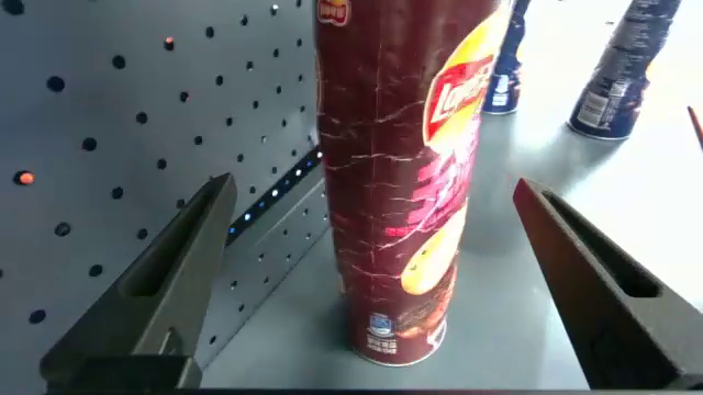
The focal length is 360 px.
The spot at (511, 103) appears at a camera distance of 445 millimeters.
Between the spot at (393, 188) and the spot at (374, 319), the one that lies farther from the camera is the spot at (374, 319).
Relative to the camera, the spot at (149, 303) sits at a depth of 71 millimeters.
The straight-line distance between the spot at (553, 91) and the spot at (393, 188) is 488 millimeters.
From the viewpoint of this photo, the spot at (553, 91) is 503 millimeters away.
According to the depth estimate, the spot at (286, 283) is 265 millimeters from the camera.
